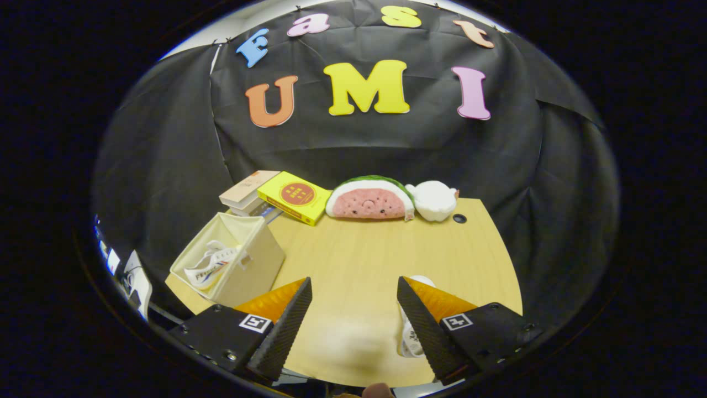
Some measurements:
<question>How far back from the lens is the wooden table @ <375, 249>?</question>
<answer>About 0.490 metres from the camera.</answer>
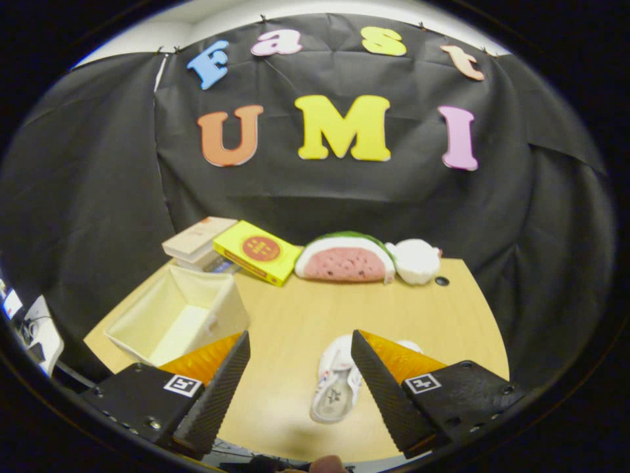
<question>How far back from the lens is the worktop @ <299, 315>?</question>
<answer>About 0.495 metres from the camera.</answer>
